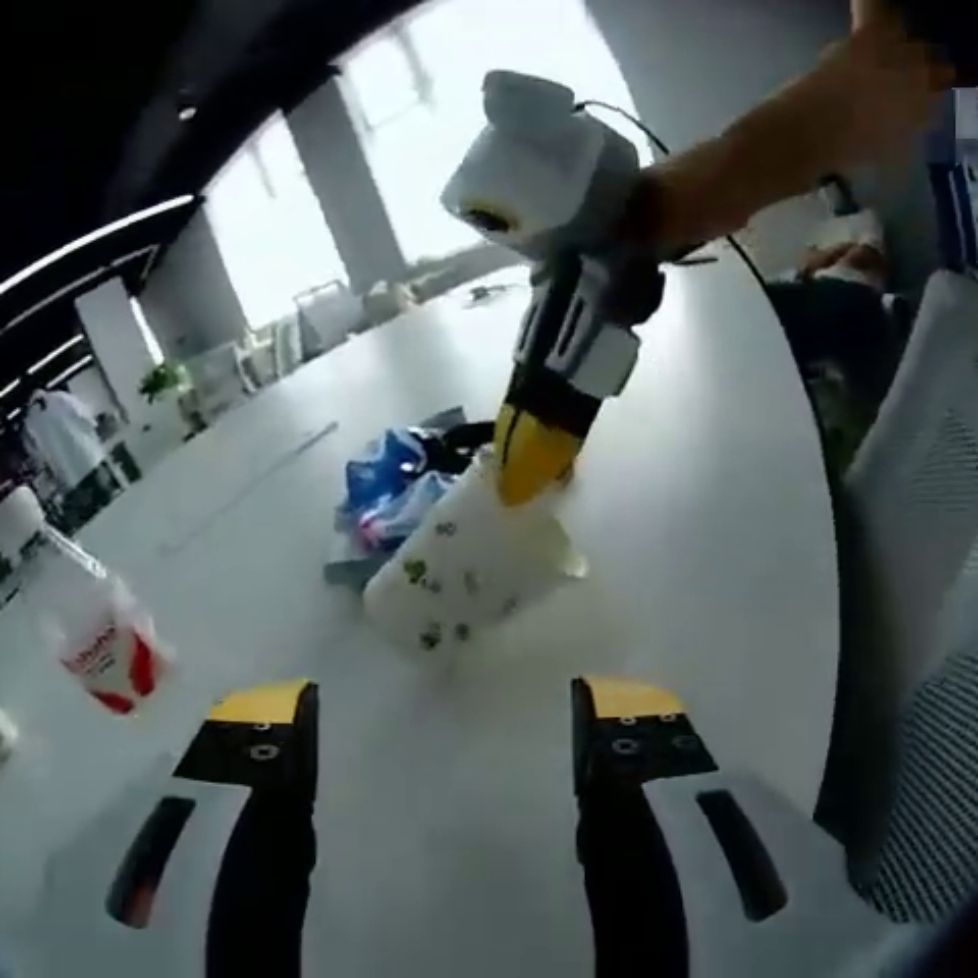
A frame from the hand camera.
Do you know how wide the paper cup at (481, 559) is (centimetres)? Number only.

5

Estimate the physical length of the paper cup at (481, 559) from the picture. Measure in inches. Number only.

4

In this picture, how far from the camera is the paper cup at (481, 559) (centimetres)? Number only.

16

